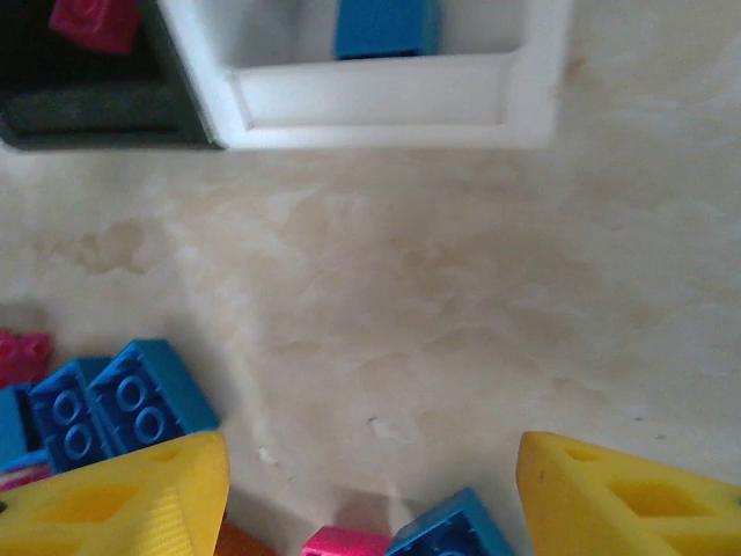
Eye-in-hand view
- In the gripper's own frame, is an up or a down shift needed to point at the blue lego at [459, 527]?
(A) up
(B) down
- (B) down
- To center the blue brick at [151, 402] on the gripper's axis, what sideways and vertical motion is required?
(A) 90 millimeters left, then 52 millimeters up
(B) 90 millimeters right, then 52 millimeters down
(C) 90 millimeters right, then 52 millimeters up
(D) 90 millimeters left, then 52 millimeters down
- (D) 90 millimeters left, then 52 millimeters down
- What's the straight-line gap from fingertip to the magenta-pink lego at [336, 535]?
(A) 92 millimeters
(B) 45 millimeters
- (A) 92 millimeters
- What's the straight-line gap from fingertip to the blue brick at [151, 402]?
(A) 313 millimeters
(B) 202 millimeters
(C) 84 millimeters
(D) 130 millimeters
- (D) 130 millimeters
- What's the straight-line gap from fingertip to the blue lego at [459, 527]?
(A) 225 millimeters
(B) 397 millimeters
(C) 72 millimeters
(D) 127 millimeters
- (C) 72 millimeters
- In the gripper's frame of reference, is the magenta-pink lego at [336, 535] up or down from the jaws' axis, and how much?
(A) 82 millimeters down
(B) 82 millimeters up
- (A) 82 millimeters down
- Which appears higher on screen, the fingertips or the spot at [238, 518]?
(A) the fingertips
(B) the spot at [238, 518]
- (A) the fingertips
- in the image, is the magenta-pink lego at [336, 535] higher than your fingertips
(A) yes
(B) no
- (B) no
